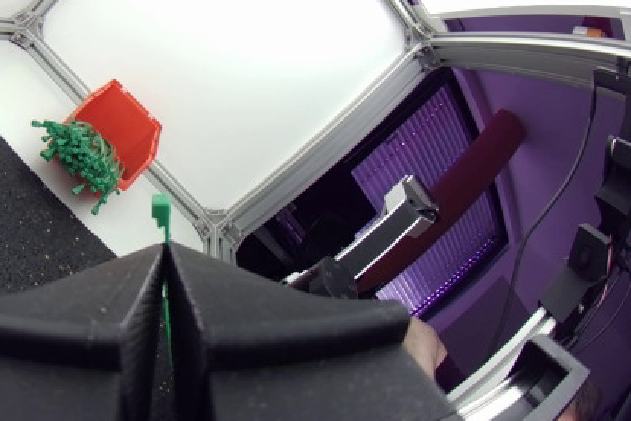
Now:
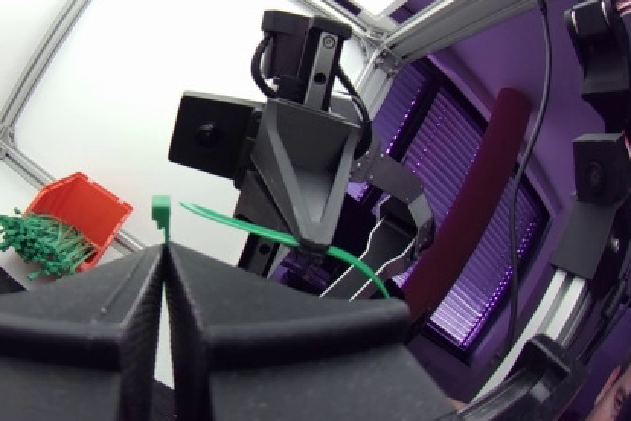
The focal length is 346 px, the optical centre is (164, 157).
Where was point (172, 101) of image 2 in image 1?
[219, 29]
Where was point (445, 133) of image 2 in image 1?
[436, 125]
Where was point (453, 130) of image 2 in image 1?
[444, 126]
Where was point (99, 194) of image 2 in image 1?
[132, 106]
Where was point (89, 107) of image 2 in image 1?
[131, 14]
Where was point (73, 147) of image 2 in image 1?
[105, 53]
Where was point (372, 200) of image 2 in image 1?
[352, 164]
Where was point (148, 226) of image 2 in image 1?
[165, 145]
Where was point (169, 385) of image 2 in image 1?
hidden
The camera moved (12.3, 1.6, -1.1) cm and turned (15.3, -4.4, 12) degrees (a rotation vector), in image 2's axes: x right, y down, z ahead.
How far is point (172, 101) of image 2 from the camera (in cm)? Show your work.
Match in image 1: (219, 29)
Lens distortion: too large to triangulate
Depth by eye: about 80.5 cm
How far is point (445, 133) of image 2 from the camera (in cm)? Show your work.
Match in image 1: (436, 125)
Lens distortion: too large to triangulate
Depth by eye: about 208.2 cm
